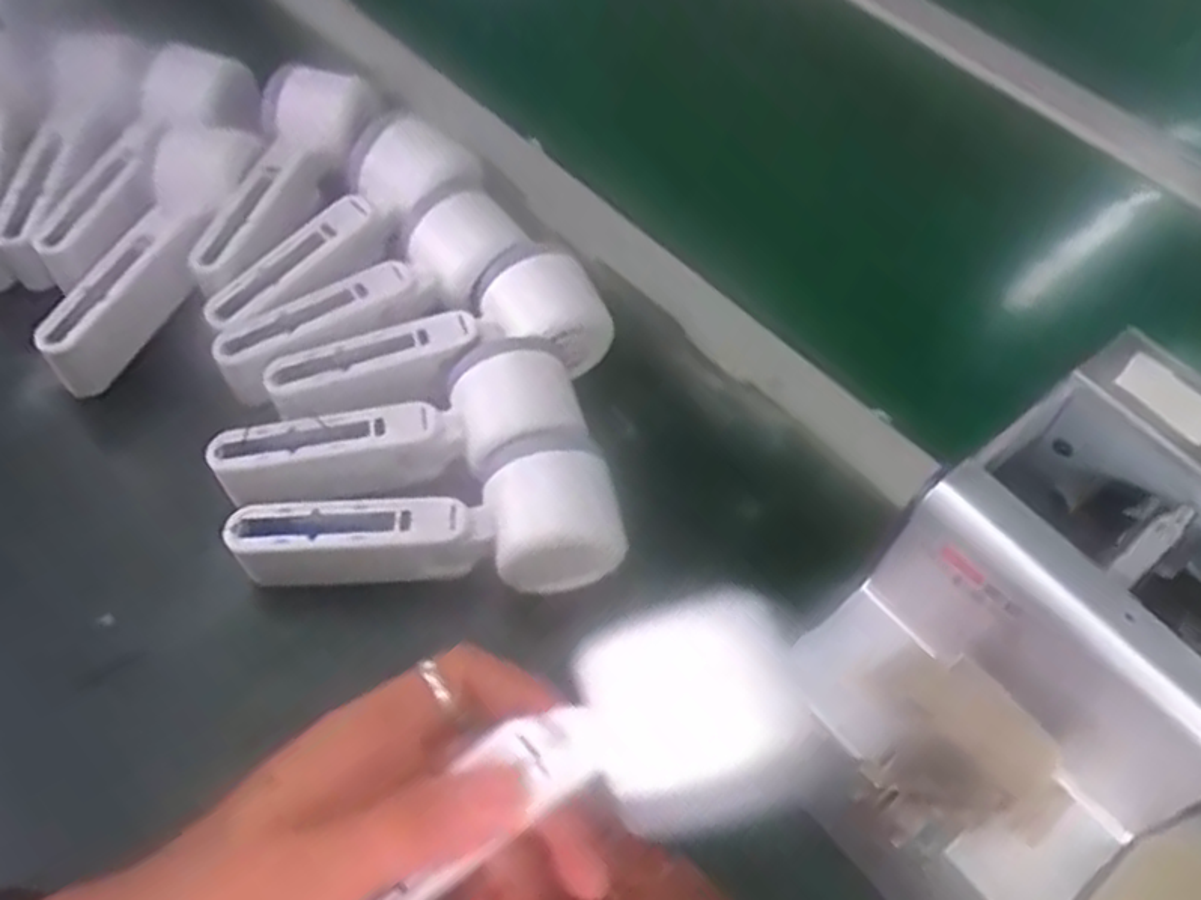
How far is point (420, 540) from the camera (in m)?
0.414
